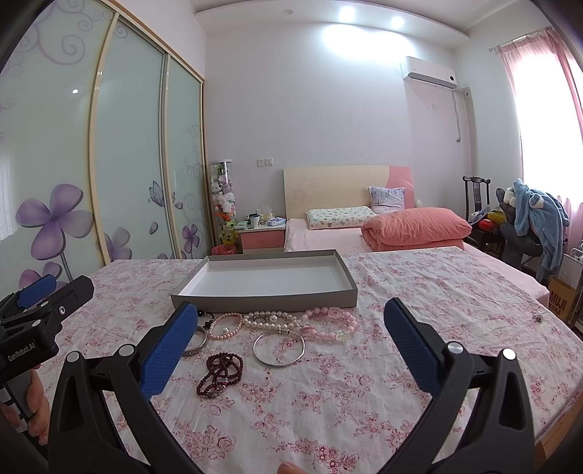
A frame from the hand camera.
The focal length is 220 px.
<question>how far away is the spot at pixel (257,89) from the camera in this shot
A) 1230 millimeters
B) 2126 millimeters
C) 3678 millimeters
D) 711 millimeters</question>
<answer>B</answer>
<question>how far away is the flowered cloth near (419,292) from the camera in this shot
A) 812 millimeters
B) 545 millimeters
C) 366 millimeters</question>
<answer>C</answer>
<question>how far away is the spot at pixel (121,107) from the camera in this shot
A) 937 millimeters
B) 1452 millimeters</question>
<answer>A</answer>
